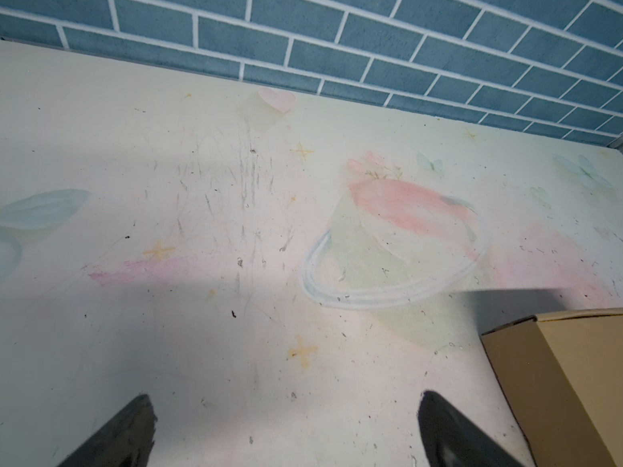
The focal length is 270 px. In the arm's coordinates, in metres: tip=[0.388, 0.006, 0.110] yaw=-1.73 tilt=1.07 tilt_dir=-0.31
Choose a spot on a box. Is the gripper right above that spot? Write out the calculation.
Box: at (593, 385)
Going straight down, the gripper lands at: (241, 423)
Gap right in the image ≈ 0.247 m
Gap up in the image ≈ 0.018 m
Image right, in the arm's axes = (cos(yaw), sin(yaw)) = (cos(-1.73), sin(-1.73)) = (-0.159, -0.987)
Image up, in the arm's axes = (-sin(yaw), cos(yaw)) = (0.987, -0.159)
Move = gap right * image right + gap up * image up = 0.247 * (-0.159, -0.987) + 0.018 * (0.987, -0.159) = (-0.022, -0.247) m
Goal = tip + move = (0.388, 0.006) + (-0.022, -0.247) = (0.366, -0.241) m
Distance to move = sqrt((-0.022)^2 + (-0.247)^2) = 0.248 m
Lined up (within 0.02 m)? 0.248 >= 0.02, so no
